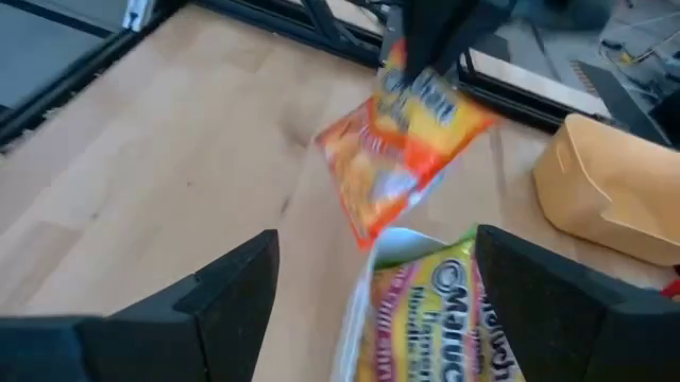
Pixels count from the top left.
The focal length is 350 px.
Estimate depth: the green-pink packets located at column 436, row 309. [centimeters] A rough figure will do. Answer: 19 centimeters
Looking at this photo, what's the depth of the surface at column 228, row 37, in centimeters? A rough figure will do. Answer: 46 centimeters
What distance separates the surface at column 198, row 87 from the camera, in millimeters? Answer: 388 millimeters
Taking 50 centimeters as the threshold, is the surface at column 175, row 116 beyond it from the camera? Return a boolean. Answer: False
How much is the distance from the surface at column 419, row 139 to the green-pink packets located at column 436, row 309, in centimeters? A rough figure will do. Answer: 10 centimeters
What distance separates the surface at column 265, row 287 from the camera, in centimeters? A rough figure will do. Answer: 9 centimeters
